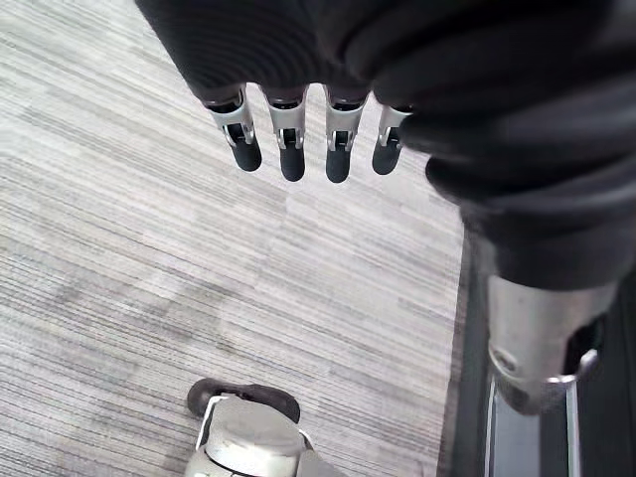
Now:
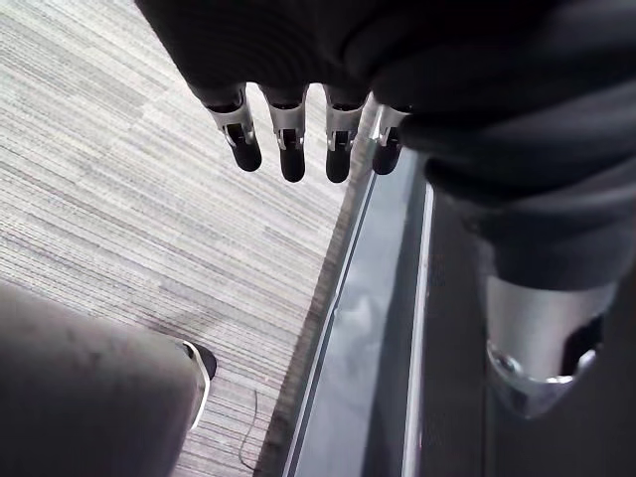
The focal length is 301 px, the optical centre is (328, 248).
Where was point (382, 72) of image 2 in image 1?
on the gripper
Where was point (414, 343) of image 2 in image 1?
[572, 422]
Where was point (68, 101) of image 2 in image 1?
[233, 212]
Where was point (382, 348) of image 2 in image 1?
[540, 429]
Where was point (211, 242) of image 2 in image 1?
[359, 323]
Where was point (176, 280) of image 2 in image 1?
[340, 364]
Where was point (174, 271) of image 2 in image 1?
[337, 355]
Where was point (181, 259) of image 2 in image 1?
[340, 343]
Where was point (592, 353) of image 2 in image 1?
on the gripper
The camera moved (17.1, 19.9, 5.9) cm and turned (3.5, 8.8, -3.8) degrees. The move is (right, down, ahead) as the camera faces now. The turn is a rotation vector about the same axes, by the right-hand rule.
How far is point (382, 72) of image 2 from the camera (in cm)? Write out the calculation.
In image 1: it moves with the camera, so can't triangulate
Depth by eye ~ 6.0 cm
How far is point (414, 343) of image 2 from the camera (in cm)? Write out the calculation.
In image 1: (572, 422)
Lens distortion: small
Corrected for the turn = (572, 422) rotated by (-3.5, -8.8, 3.8) degrees = (499, 442)
Disparity in y = 442 - 343 = 99 px
Pixels from centre = 442 - 248 = 194 px
Depth = (focal length * move down - pixels from centre * move ahead) / disparity = (301 * 19.9 - 194 * 5.9) / 99 = (5989.9 - 1144.6) / 99 = 4845.3 / 99 = 48.9 cm
